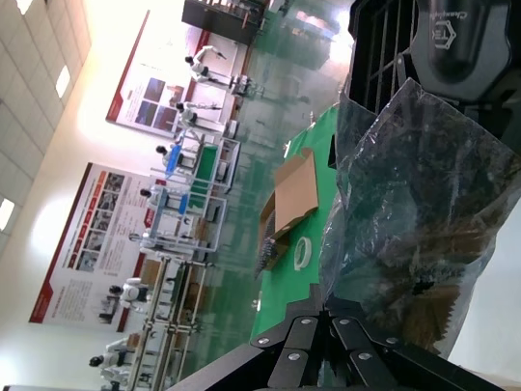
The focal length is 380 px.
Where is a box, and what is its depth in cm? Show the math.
Pixel: (292, 200)
Opposite edges: (268, 268), (310, 150)
Apparent size = sqrt((310 - 268)^2 + (268 - 150)^2) = 125 px
Physical size ≈ 42.5 cm
Depth = focal length * physical size / apparent size = 380 * 42.5 / 125 = 129.2 cm
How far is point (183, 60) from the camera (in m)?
7.895
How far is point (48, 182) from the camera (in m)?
6.666
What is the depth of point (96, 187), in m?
6.938
